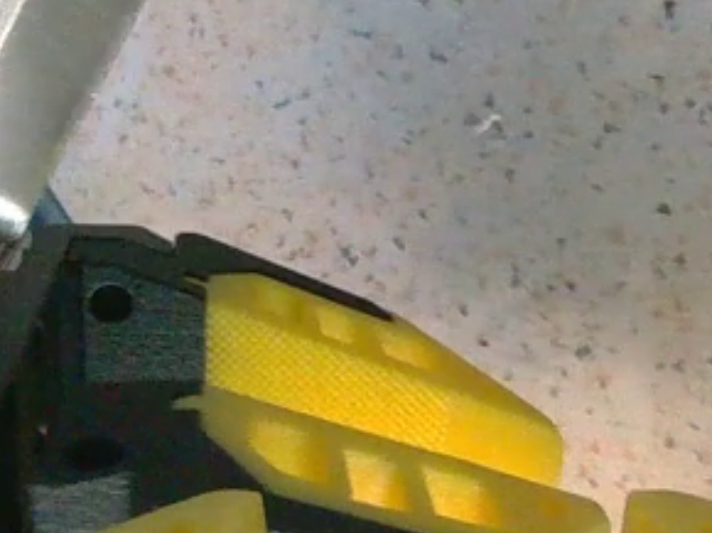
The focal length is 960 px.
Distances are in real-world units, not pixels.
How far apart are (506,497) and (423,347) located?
40mm

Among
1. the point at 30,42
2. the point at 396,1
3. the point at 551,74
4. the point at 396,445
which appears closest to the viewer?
the point at 30,42

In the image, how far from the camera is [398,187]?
22.0cm

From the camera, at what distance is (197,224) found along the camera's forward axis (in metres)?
0.28

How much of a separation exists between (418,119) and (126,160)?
129 mm

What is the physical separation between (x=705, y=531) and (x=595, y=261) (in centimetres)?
10.9

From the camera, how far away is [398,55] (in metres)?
0.21

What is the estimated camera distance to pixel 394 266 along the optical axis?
0.739ft

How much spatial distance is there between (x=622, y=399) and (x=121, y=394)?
0.10 metres

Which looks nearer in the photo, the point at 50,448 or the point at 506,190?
the point at 50,448

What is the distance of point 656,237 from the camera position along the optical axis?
0.566ft

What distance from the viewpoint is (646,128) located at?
0.17m

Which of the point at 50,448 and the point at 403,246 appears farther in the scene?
the point at 403,246

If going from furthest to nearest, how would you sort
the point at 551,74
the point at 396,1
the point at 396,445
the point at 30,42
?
the point at 396,1
the point at 551,74
the point at 396,445
the point at 30,42

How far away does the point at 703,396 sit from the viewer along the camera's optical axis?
17.2 centimetres

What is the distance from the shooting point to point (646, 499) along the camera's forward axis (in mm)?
86

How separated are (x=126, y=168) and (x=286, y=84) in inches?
3.43

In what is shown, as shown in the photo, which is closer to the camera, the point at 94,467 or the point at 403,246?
the point at 94,467

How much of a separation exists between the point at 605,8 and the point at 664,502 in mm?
111

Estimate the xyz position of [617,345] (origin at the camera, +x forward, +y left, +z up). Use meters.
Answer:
(0.184, -0.050, -0.015)

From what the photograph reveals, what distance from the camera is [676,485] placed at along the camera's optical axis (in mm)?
180

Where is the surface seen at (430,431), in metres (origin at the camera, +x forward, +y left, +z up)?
(0.152, -0.012, -0.025)

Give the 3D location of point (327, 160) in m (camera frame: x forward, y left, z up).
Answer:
(0.236, 0.007, 0.026)
